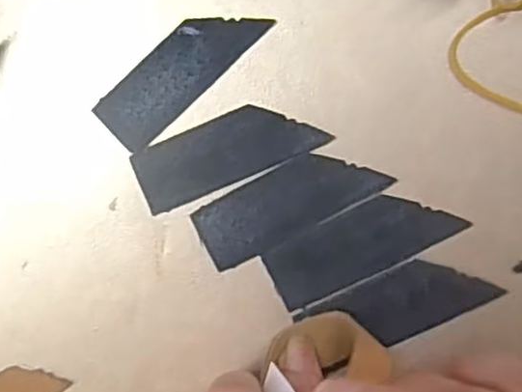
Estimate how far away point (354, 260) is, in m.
0.226
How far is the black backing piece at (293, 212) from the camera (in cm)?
23.1
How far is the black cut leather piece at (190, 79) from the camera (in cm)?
23.6
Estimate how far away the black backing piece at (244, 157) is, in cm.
23.4
